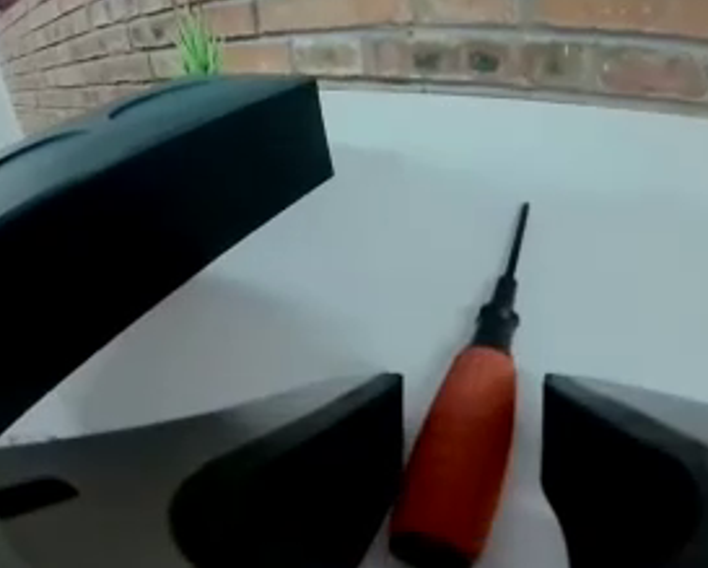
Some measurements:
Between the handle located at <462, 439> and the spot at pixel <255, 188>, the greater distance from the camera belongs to the spot at pixel <255, 188>.
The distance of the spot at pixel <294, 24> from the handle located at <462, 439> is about 47.5 centimeters.
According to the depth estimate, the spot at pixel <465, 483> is 9.3 centimeters from the camera.
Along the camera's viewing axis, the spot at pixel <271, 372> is 15.0 centimeters out.
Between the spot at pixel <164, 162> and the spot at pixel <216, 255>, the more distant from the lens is the spot at pixel <216, 255>.
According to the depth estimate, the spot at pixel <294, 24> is 41.1 centimeters from the camera.
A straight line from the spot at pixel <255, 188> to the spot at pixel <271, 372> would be 10.2 centimeters long.
